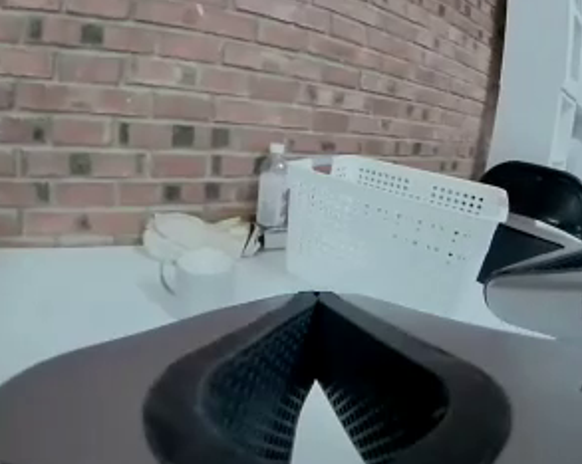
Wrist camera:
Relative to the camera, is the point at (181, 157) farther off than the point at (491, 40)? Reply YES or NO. NO
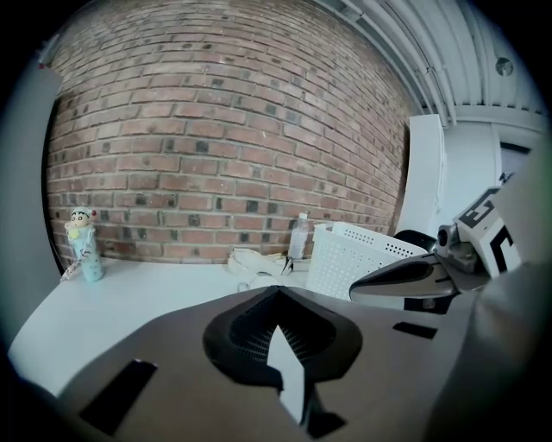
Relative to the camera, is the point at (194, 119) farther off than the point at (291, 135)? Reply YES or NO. NO
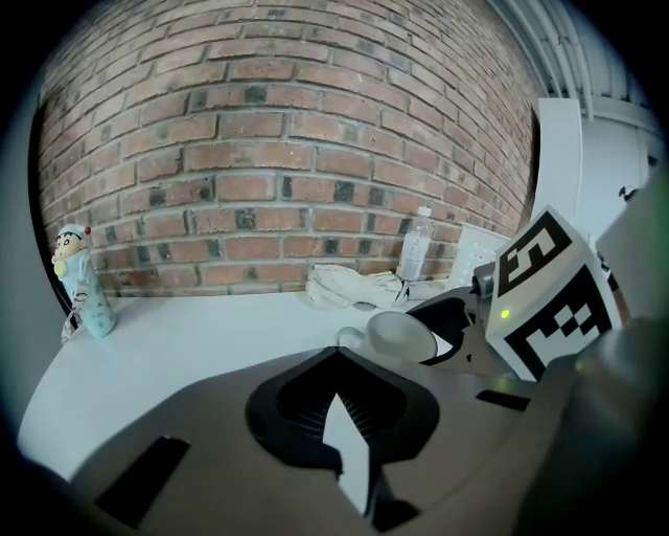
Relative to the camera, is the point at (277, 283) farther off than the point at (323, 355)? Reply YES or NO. YES
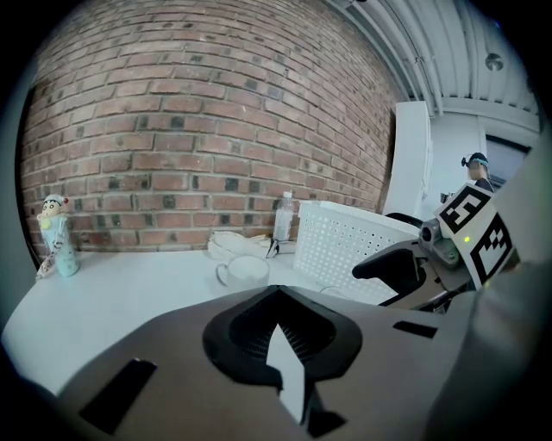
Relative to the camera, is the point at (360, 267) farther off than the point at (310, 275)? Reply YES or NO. NO
